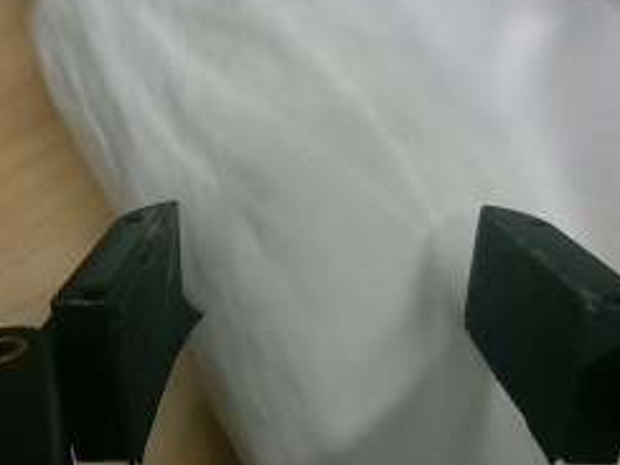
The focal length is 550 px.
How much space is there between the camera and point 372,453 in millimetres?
97

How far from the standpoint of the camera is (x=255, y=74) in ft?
0.49

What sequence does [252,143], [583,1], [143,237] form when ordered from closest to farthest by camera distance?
1. [143,237]
2. [252,143]
3. [583,1]

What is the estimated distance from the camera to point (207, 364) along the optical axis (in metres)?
0.10

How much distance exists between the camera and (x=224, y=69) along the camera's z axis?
0.497 feet

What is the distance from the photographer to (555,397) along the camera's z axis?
0.262 feet

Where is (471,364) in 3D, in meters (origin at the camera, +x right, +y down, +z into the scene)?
(0.030, 0.025, 0.105)

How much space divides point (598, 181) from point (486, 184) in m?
0.03

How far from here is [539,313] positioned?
0.08 meters

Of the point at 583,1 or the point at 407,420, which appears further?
the point at 583,1

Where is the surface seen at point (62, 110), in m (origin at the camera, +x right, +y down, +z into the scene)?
(-0.070, -0.034, 0.150)

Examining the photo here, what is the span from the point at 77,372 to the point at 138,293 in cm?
1.4

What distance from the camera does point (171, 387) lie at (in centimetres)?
10.2

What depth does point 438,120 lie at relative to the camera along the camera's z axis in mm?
147

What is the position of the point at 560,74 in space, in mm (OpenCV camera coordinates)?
(72, -46, 164)

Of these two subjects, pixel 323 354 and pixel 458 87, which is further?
pixel 458 87

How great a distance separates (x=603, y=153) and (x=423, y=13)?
0.219ft

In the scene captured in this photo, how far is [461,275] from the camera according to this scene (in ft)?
0.39

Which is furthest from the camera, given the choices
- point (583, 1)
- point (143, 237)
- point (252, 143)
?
point (583, 1)

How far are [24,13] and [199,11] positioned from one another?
60 millimetres

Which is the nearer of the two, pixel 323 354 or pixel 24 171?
pixel 323 354

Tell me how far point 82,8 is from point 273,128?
74 millimetres
